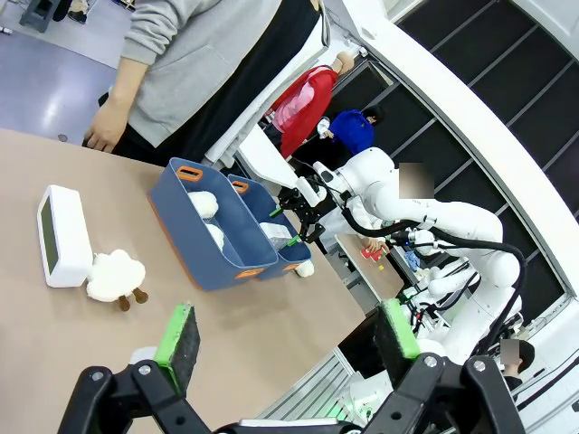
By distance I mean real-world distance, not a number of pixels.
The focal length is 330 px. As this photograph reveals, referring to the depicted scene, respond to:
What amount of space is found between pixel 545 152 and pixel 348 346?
11.130 feet

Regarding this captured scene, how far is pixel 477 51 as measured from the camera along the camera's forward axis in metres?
3.47

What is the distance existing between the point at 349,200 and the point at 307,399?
551 mm

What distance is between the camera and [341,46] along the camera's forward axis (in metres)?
4.21

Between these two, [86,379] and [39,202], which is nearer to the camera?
[86,379]

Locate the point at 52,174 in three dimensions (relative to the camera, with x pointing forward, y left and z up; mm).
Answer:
(460, 408, 83)

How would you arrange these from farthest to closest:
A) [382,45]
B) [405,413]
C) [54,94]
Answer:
[382,45] → [54,94] → [405,413]

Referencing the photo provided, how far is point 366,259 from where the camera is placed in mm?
2303

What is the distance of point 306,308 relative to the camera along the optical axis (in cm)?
85.0

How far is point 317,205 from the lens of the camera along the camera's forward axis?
80.6 cm

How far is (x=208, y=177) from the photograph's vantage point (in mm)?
777

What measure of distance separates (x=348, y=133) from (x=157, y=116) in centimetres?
268.1

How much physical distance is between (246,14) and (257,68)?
0.510 feet

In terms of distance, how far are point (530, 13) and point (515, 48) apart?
28.23 inches

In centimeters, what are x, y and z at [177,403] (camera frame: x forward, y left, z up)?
(8.2, 3.2, -5.3)

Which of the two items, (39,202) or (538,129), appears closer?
(39,202)

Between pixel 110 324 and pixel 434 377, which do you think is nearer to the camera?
pixel 434 377

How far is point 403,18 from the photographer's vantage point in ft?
12.87

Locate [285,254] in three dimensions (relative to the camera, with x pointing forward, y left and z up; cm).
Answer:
(93.3, 1.1, -9.3)

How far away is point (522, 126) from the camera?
326.9cm

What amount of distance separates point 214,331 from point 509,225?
13.844 feet

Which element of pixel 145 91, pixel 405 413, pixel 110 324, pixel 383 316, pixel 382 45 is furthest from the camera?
pixel 382 45

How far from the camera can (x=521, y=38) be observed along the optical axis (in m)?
3.12
